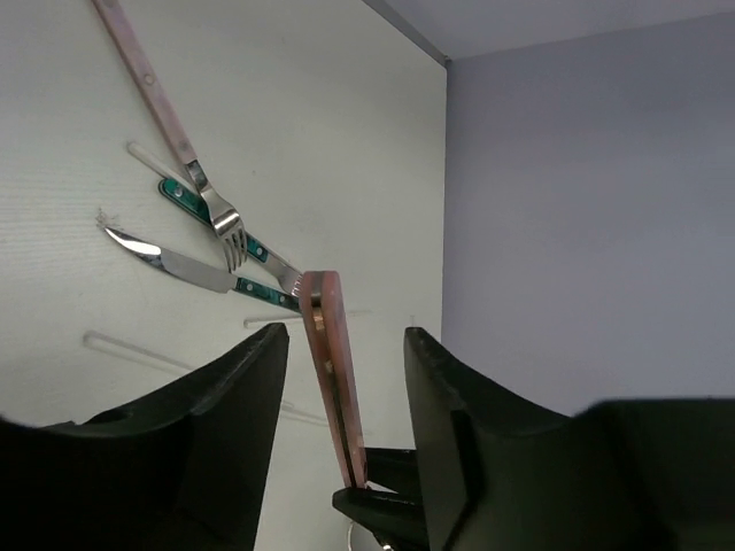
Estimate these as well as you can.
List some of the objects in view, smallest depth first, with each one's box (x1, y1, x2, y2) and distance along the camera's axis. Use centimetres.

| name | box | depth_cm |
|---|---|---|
| white plastic stick | [83, 331, 328, 427] | 28.0 |
| white plastic stick | [127, 141, 188, 187] | 29.9 |
| green handle knife | [105, 226, 301, 313] | 34.2 |

